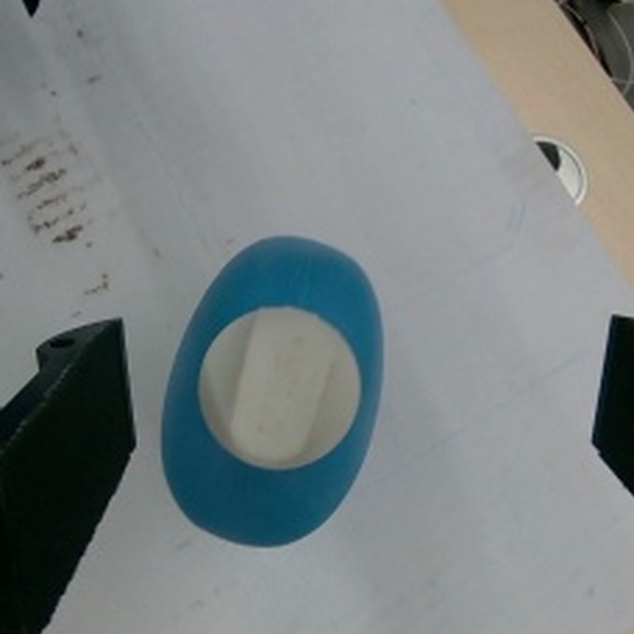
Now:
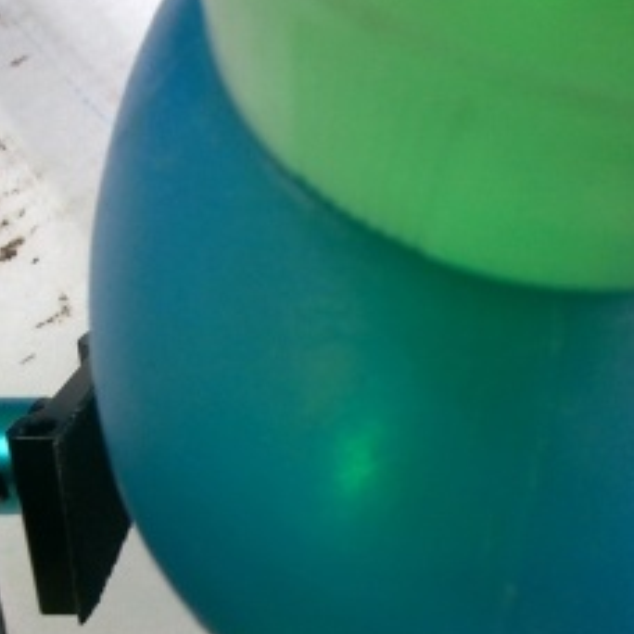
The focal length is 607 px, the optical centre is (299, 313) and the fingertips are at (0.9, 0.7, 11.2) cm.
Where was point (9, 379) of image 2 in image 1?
[63, 326]
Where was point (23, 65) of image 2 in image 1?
[97, 83]
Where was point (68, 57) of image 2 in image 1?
[131, 82]
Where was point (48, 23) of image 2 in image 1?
[120, 48]
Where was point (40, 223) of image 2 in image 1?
[95, 217]
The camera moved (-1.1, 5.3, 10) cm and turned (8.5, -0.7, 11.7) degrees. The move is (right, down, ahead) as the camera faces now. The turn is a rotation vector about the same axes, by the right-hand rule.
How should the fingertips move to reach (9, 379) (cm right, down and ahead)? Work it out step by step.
Match in image 1: (63, 326)
Lens distortion: small
With the camera's turn undone = (63, 326) rotated by (-8.5, 0.7, -11.7) degrees = (84, 464)
Shift in y = 464 - 379 = 85 px
Pixels from centre = 464 - 313 = 151 px
Depth = (focal length * move down - pixels from centre * move ahead) / shift = (607 * 5.3 - 151 * 10) / 85 = (3217.1 - 1510) / 85 = 1707.1 / 85 = 20.1 cm
Right of the camera = (x - centre x) * depth / focal length = (9 - 299) * 20.1 / 607 = -9.6 cm
Down from the camera = (y - centre y) * depth / focal length = (379 - 313) * 20.1 / 607 = 2.2 cm
Offset = (right, down, depth) - fingertips = (-9.6, 2.2, 20.1) - (0.9, 0.7, 11.2) = (-10.5, 1.5, 8.9) cm
Between the fingers? no
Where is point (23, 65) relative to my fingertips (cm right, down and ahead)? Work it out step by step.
Match in image 1: (97, 83)
Lens distortion: small
With the camera's turn undone = (97, 83) rotated by (-8.5, 0.7, -11.7) degrees = (81, 224)
Shift in y = 224 - 65 = 159 px
Pixels from centre = 224 - 313 = -89 px
Depth = (focal length * move down - pixels from centre * move ahead) / shift = (607 * 5.3 - (-89) * 10) / 159 = (3217.1 - (-890)) / 159 = 4107.1 / 159 = 25.8 cm
Right of the camera: about -11.8 cm
Down from the camera: about -10.7 cm
Offset = (right, down, depth) - fingertips = (-11.8, -10.7, 25.8) - (0.9, 0.7, 11.2) = (-12.7, -11.4, 14.6) cm
Between the fingers? no
